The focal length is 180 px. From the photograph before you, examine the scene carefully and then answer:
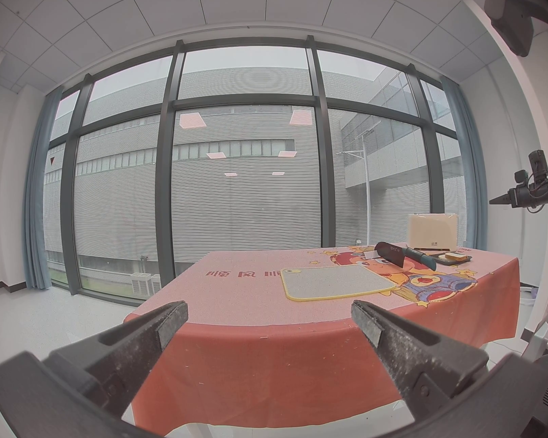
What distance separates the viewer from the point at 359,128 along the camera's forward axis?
1.624 meters

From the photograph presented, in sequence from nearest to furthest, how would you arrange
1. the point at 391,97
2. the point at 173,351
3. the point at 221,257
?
the point at 173,351 < the point at 221,257 < the point at 391,97

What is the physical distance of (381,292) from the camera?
345 millimetres

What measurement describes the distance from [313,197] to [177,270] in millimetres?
1485

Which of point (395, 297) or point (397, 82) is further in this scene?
point (397, 82)

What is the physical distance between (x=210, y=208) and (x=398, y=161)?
202.7cm

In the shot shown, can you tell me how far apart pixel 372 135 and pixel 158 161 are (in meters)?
2.125

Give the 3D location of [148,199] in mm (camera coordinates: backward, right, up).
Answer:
(-1479, -1210, 192)

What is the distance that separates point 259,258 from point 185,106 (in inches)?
65.44

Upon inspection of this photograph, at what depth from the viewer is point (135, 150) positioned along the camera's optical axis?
4.728 ft

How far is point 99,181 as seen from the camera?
4.630 ft

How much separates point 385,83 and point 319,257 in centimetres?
235.6

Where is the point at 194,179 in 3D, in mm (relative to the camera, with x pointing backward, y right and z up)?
(-1537, -733, 369)

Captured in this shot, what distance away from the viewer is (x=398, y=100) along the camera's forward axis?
1.655 meters

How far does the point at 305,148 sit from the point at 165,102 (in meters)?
1.434

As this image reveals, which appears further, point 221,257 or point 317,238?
point 317,238

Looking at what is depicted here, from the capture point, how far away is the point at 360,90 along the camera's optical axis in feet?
5.238

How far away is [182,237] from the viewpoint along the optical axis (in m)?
1.546

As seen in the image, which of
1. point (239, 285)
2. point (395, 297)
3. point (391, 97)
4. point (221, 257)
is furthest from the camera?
point (391, 97)

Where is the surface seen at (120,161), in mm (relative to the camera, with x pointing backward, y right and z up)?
(-1430, -1603, 613)

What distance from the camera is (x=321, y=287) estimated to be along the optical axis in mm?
389

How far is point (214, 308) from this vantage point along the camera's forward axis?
0.301 metres

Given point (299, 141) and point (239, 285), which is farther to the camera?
point (299, 141)
